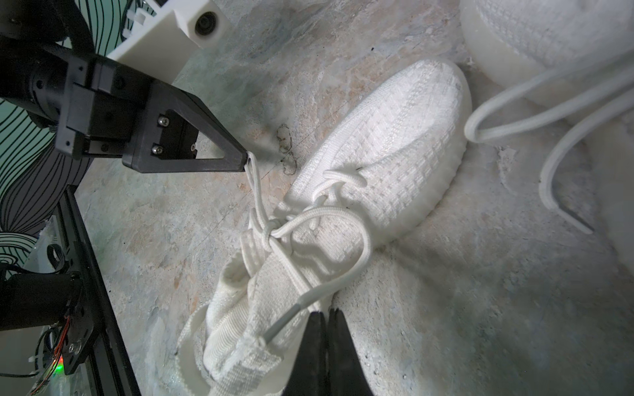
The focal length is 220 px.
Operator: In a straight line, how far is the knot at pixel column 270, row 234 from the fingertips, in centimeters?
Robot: 5.5
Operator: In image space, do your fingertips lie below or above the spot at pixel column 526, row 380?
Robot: above
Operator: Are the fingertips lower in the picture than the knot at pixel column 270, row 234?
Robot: yes
